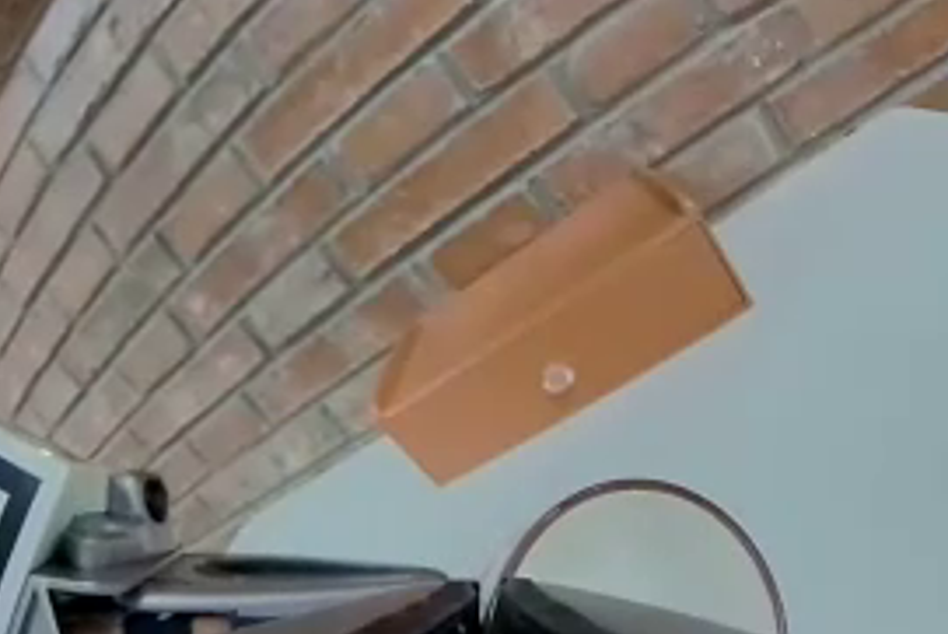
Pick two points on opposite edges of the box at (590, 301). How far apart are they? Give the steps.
Actual size: about 23.9 cm
Edge pixels: (381, 429), (707, 231)
Size in the image = sqrt((707 - 381)^2 + (429 - 231)^2) = 381 px
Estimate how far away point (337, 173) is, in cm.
42.5
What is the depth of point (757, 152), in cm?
38.6
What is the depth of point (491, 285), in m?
0.421
